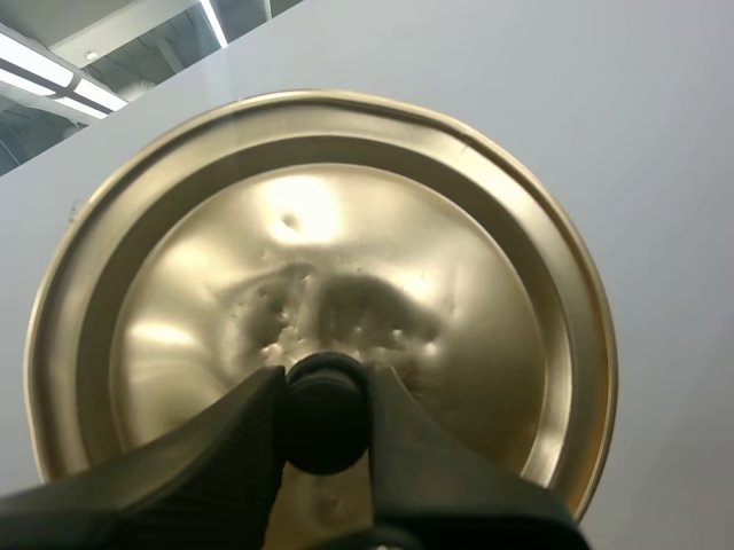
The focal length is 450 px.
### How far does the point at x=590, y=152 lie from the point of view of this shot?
39.5 centimetres, roughly.

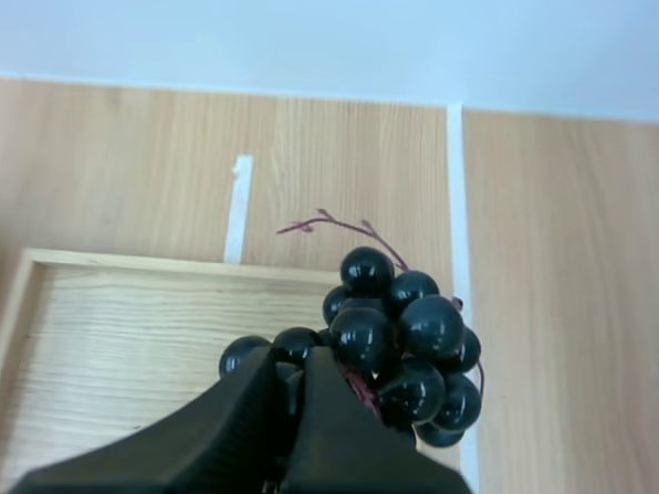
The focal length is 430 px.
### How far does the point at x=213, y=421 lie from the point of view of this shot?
7.3 centimetres, roughly.

